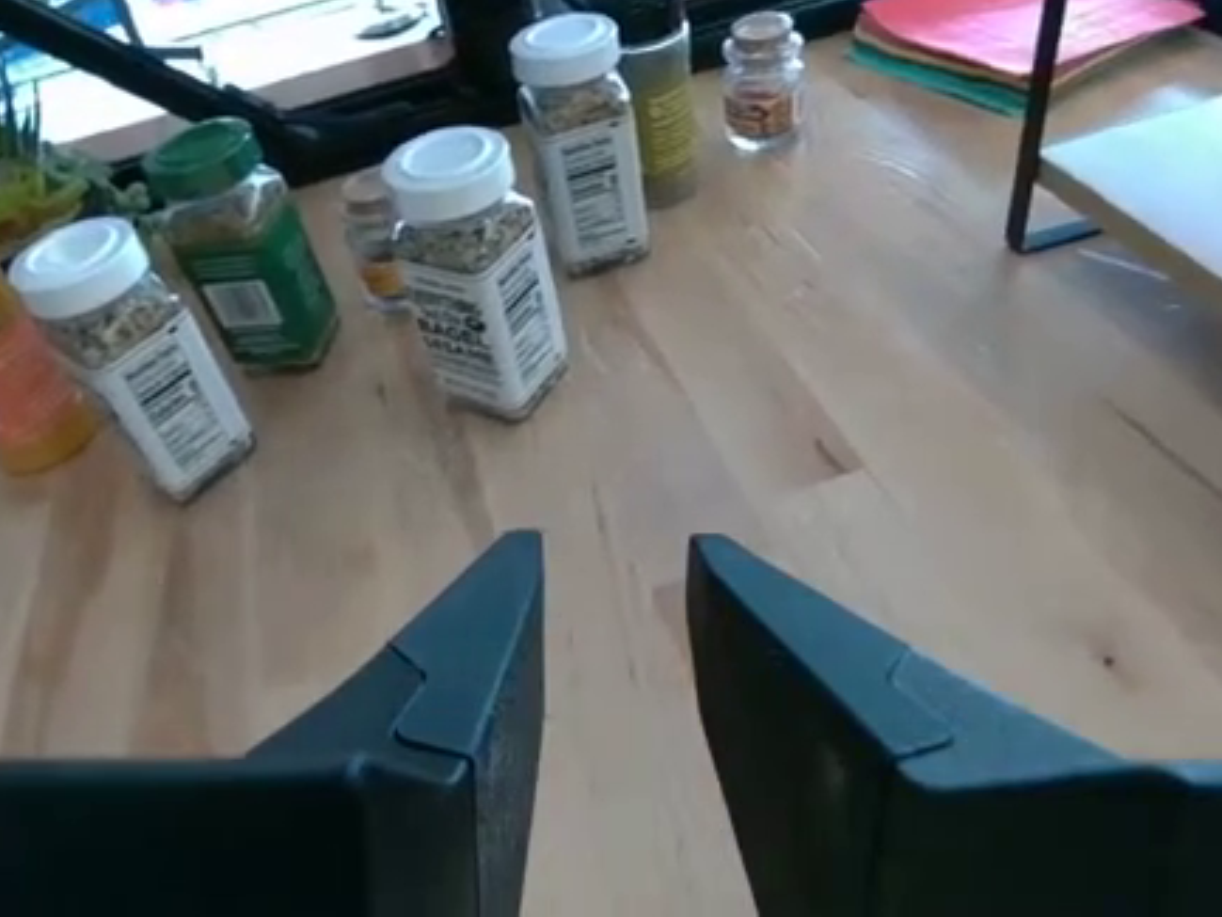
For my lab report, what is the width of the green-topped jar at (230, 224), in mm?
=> Roughly 52 millimeters.
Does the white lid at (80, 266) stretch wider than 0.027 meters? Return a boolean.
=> True
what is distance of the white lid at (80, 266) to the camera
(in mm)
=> Depth: 309 millimeters.
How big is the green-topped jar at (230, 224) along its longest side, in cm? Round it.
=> Probably 11 centimeters.
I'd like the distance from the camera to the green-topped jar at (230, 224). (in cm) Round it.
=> About 37 centimeters.
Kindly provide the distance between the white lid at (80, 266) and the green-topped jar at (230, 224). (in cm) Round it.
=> They're about 7 centimeters apart.
